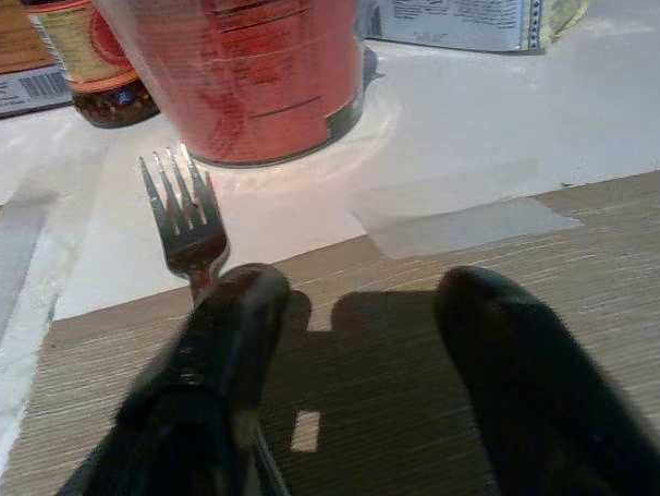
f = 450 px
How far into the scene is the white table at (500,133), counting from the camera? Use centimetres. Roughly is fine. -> Approx. 20 centimetres
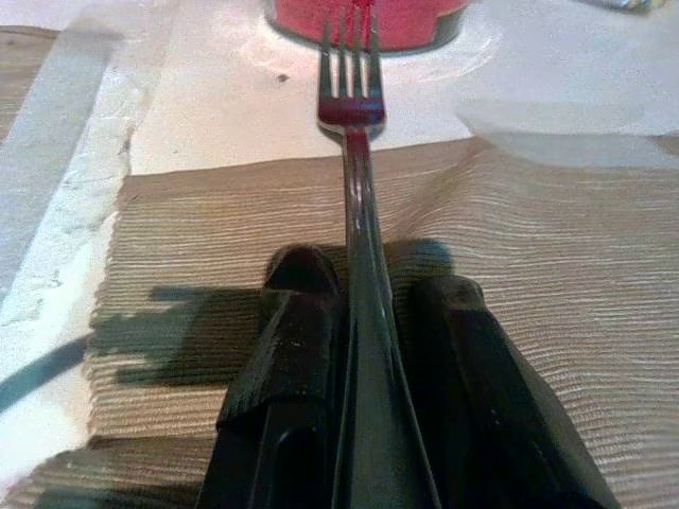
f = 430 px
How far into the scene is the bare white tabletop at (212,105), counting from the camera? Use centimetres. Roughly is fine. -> Approx. 16 centimetres
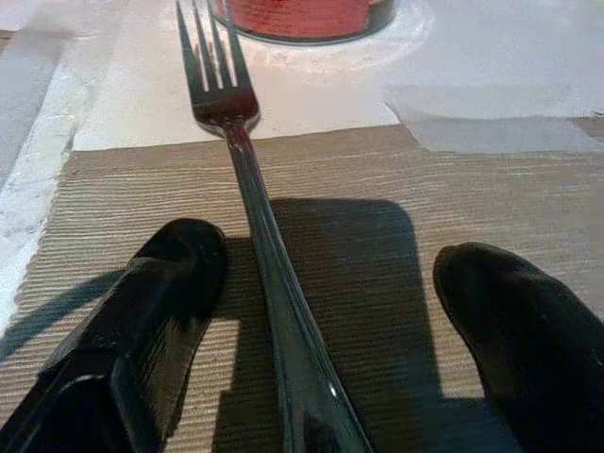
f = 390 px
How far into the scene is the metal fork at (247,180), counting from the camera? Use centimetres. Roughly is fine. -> Approx. 12 centimetres
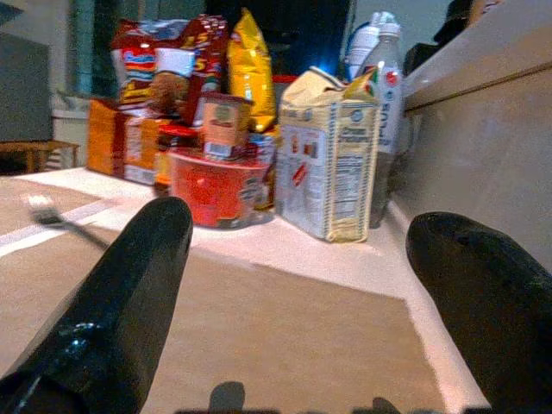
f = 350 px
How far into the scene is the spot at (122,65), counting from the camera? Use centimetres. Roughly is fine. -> Approx. 54 centimetres
